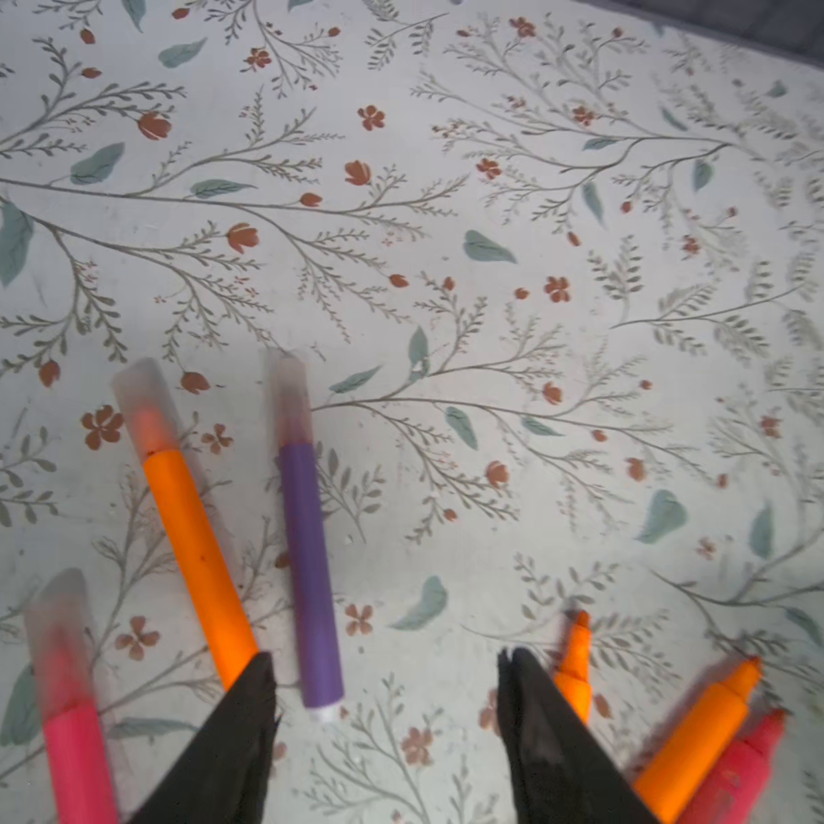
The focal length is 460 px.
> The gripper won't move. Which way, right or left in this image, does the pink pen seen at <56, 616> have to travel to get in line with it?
right
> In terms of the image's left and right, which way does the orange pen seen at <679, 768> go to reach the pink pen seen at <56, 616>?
left
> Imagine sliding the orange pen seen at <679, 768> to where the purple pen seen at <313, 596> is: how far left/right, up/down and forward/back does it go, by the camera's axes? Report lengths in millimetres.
148 to the left, 69 up, 9 back
